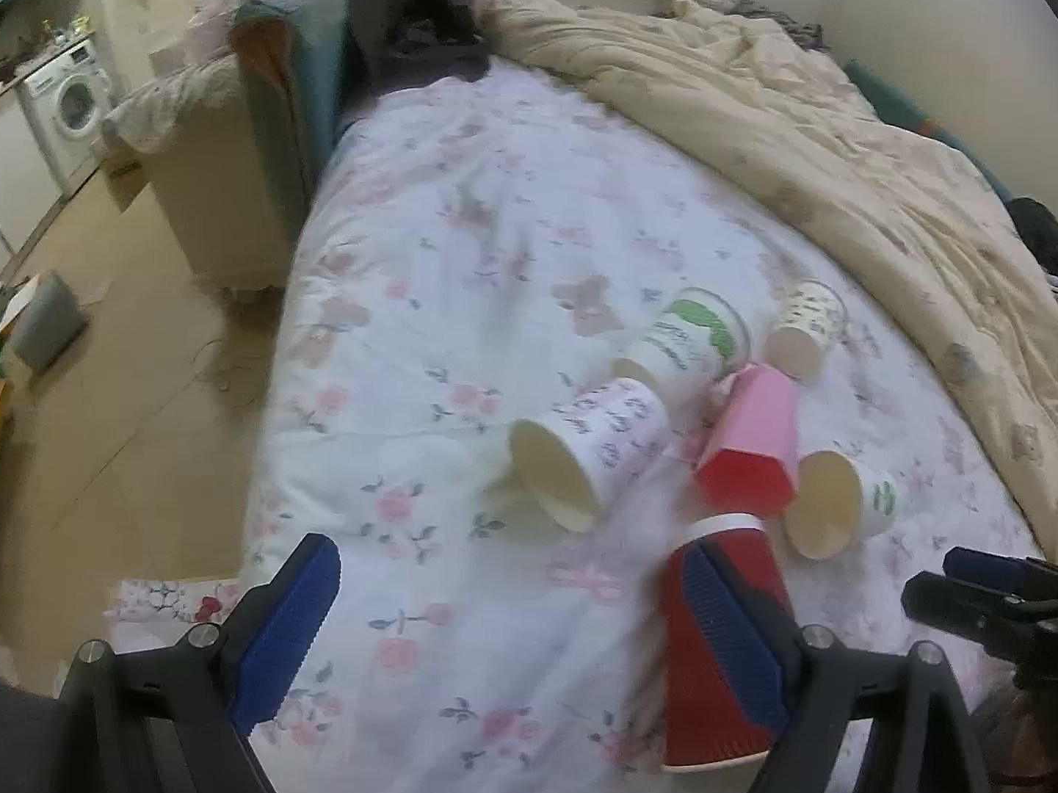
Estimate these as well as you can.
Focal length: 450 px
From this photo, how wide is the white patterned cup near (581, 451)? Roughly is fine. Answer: About 5 centimetres.
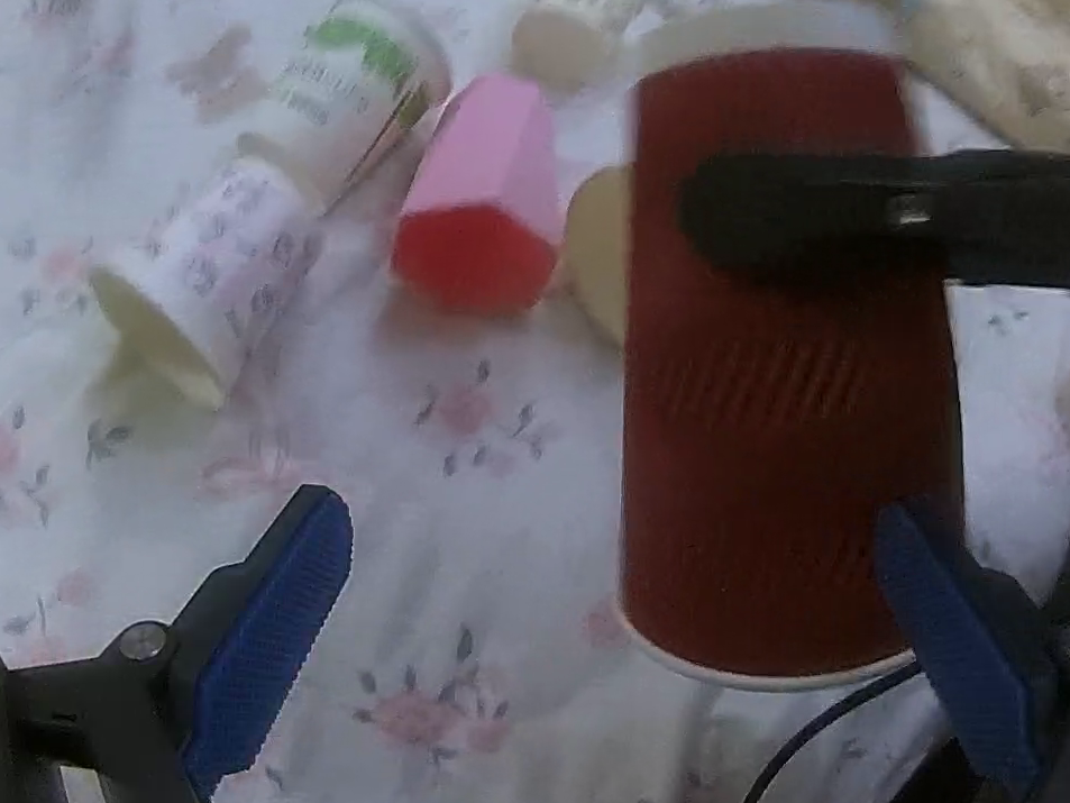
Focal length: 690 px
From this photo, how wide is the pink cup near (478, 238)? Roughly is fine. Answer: About 6 centimetres.
